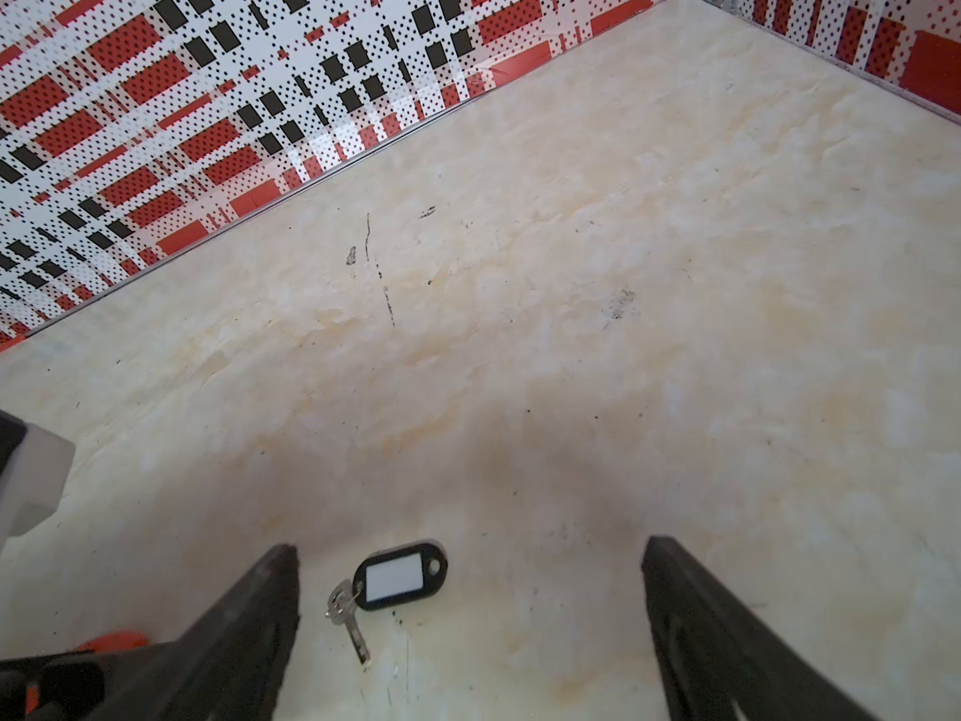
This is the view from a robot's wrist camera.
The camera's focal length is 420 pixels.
To switch this shot from landscape to portrait, suppose you rotate it a quarter turn to the right, clockwise. Would the red segment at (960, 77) then sit above or below the small silver key at (339, 609)? -> below
If the arm on the image's left takes whichever of the two is further left, which does it take, the small silver key at (339, 609) or the red segment? -> the small silver key
Ranked by vertical place in the image, with rank 1 nearest the top edge, which of the small silver key at (339, 609) or the red segment has the lower-numbered rank? -> the red segment
